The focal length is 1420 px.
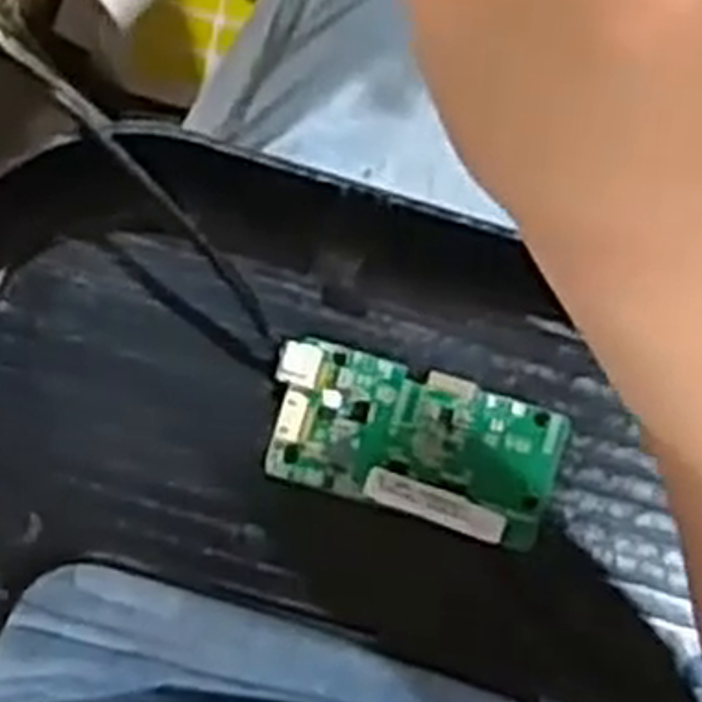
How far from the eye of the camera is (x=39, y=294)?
47.9 centimetres

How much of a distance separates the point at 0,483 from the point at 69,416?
1.26 inches

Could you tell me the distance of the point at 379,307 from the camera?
0.490 metres

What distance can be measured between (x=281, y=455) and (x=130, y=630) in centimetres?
7.7

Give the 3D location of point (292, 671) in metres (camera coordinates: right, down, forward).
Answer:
(-0.019, 0.106, 0.463)

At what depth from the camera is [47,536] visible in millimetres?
468

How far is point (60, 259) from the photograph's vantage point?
48.2 cm

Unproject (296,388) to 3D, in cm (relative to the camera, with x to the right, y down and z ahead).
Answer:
(-1.8, 1.3, 47.7)

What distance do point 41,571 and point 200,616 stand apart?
0.055 metres

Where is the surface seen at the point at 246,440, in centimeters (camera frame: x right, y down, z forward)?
(-3.5, 3.0, 47.6)

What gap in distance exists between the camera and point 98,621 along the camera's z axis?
0.465m

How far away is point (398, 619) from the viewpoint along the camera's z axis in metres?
0.616

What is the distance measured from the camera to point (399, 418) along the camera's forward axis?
1.585 feet

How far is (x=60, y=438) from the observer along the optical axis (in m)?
0.476

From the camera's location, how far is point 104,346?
480 mm

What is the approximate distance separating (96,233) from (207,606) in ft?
0.425
